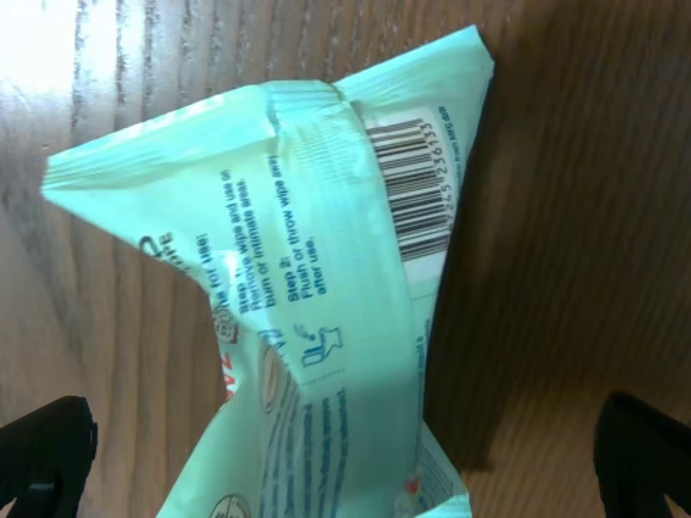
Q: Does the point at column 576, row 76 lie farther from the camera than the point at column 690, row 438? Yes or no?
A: yes
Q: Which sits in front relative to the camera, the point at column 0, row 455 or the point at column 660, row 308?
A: the point at column 0, row 455
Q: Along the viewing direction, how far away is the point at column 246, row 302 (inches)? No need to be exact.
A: 3 in
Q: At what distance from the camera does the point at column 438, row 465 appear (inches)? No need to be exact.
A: 5 in
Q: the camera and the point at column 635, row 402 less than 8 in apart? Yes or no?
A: yes
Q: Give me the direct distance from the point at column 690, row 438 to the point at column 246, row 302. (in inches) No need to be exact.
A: 3 in
